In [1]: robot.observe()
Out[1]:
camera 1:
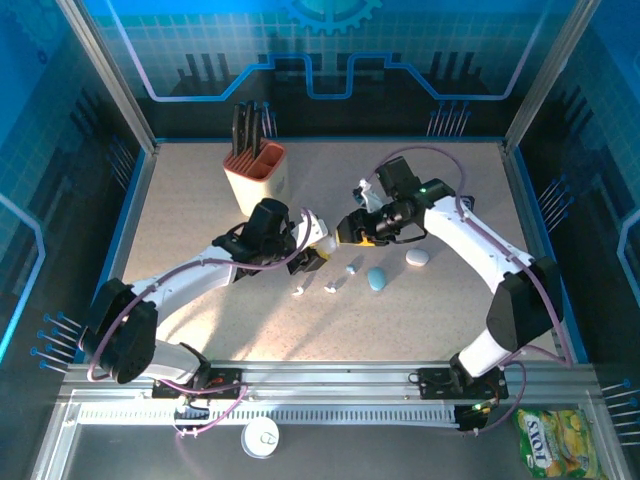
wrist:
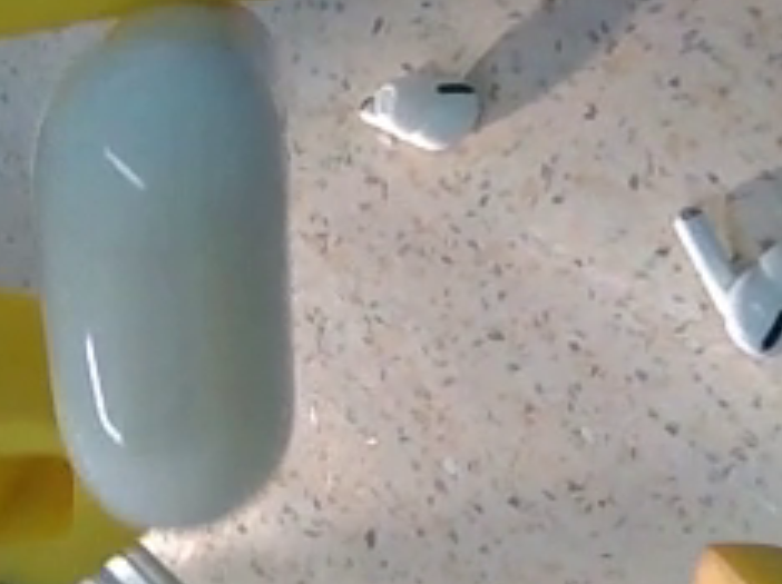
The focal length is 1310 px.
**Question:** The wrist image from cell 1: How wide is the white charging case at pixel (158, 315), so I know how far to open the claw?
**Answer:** 2.2 cm

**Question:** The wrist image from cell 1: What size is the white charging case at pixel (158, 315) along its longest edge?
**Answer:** 4.5 cm

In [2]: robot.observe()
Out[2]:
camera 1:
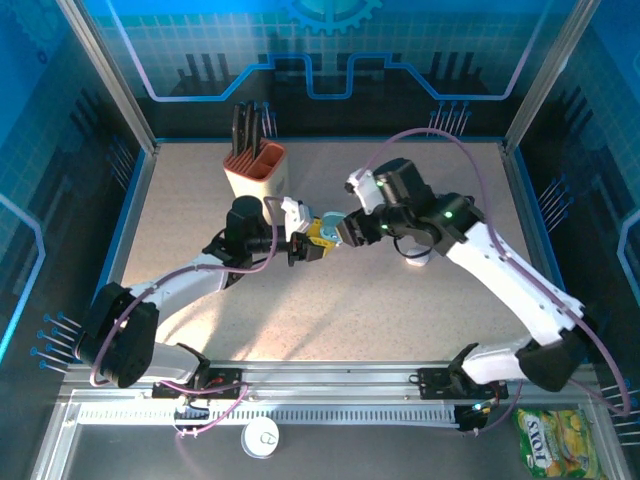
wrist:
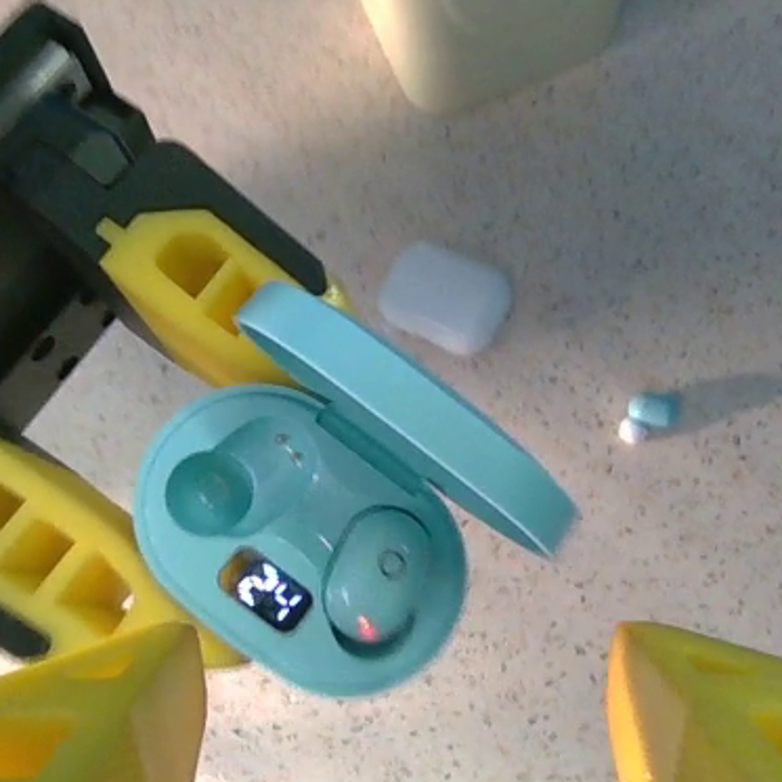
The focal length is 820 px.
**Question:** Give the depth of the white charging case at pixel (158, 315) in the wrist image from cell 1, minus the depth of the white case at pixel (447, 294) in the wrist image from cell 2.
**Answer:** -27.3 cm

